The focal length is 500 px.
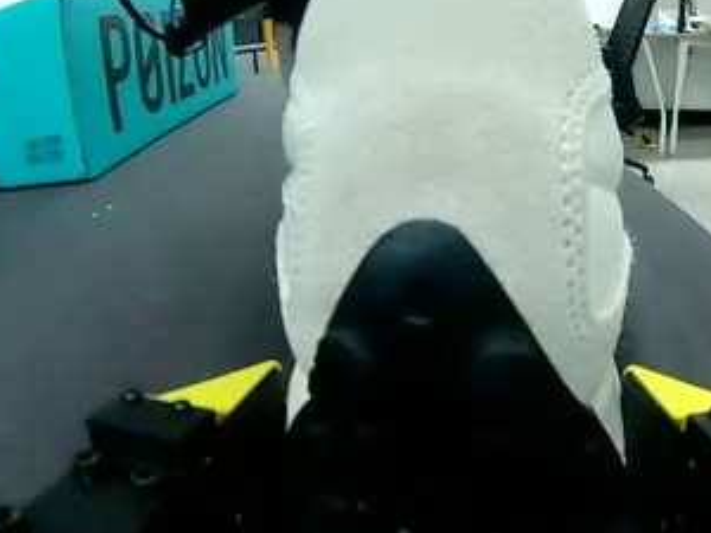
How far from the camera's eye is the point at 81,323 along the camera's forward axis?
18.9 centimetres

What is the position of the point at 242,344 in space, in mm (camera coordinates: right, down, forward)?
(-40, 28, 172)

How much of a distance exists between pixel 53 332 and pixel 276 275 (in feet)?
0.339

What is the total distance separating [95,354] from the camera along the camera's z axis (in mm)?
170

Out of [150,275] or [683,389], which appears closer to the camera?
[683,389]

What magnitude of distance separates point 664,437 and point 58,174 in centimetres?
43.6

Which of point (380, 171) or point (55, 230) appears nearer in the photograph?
point (380, 171)

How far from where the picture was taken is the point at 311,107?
91 millimetres

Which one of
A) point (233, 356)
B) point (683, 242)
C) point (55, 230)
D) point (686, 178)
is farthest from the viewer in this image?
point (686, 178)

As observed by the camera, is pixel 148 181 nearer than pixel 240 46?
Yes

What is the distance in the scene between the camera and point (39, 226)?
29.4 cm

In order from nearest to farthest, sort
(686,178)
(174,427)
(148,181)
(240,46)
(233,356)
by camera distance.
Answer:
1. (174,427)
2. (233,356)
3. (148,181)
4. (686,178)
5. (240,46)

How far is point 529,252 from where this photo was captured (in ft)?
0.269

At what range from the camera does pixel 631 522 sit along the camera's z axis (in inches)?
3.42

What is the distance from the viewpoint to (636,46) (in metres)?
1.743

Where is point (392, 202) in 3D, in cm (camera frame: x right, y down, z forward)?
(0.6, -1.1, 8.5)

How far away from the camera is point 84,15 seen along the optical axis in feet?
1.085

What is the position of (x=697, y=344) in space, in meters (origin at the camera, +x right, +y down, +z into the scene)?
(0.112, 0.030, 0.138)

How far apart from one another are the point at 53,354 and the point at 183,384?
0.066 meters

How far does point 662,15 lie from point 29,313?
3470 millimetres

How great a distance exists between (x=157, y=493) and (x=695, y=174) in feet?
9.350

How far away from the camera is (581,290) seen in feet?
0.271

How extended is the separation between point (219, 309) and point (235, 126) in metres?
0.342
